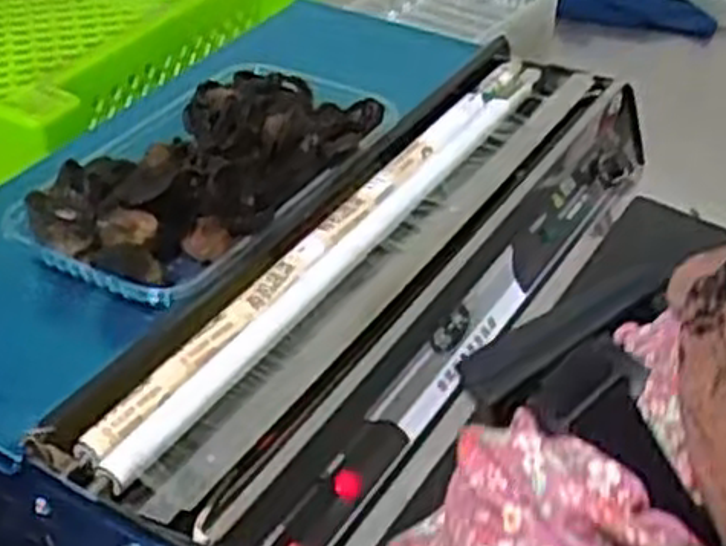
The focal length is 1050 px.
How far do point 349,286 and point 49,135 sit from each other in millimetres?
254

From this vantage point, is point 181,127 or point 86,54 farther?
point 86,54

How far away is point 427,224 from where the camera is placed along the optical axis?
604 millimetres

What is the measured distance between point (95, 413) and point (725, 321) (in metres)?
0.29

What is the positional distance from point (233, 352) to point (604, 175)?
0.35 meters

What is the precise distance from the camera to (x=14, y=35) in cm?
76.9

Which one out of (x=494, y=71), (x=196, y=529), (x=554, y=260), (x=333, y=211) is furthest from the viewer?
(x=494, y=71)

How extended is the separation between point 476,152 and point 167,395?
11.35 inches

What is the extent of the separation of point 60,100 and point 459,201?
286 millimetres

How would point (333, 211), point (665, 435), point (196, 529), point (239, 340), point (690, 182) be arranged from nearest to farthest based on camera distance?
point (665, 435) → point (196, 529) → point (239, 340) → point (333, 211) → point (690, 182)

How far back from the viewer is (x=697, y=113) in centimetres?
126.3

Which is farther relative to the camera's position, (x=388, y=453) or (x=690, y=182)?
(x=690, y=182)

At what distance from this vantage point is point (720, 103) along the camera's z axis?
1.26 metres

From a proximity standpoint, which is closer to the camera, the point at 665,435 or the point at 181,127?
the point at 665,435

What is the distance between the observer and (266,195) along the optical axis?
1.952ft

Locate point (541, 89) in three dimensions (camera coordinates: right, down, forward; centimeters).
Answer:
(12.6, -13.0, 76.4)

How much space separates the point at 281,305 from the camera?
53.9 cm

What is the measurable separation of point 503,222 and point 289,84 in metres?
0.18

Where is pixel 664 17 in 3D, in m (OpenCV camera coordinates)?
(0.356, -0.303, 1.289)

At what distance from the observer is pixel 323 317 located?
0.54 metres

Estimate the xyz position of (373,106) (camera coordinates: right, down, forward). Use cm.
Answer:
(0.6, -10.5, 67.0)

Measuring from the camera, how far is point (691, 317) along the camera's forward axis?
291 millimetres

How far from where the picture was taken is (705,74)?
126.5cm
